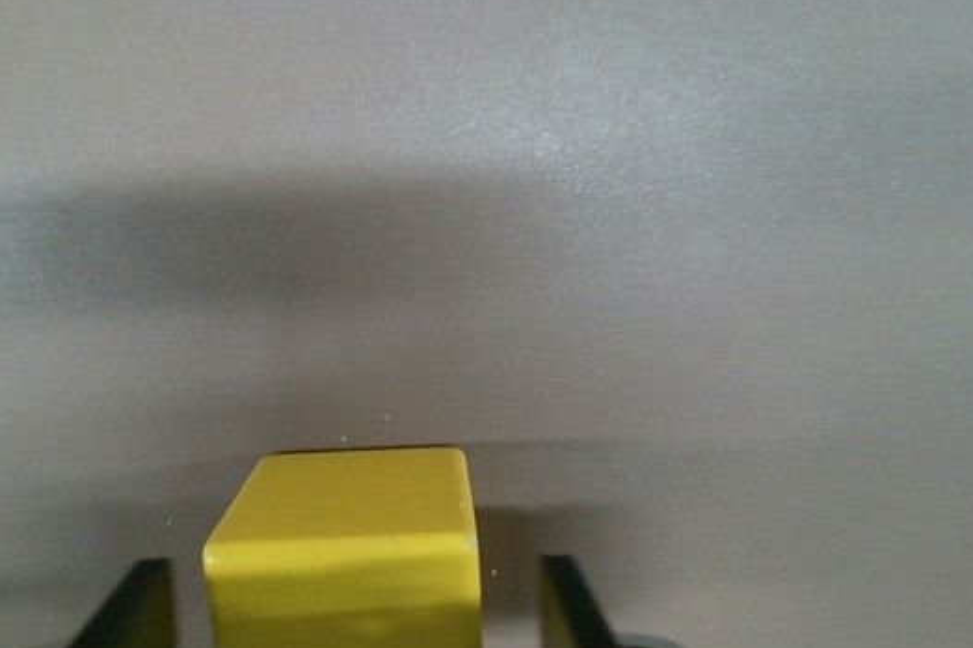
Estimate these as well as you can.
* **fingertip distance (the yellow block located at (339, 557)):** 0.034 m
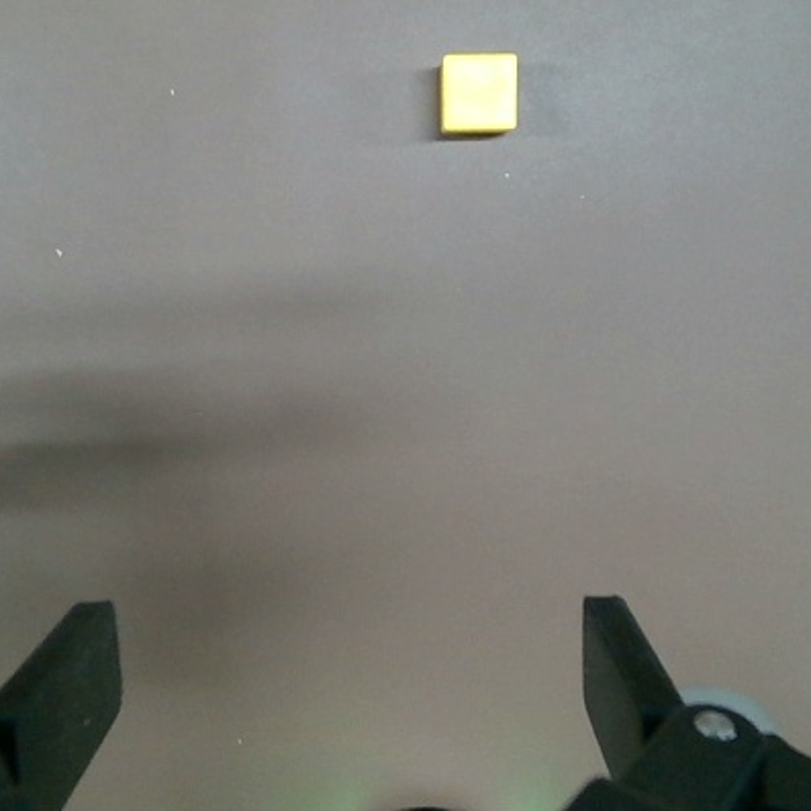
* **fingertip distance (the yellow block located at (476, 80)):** 0.445 m
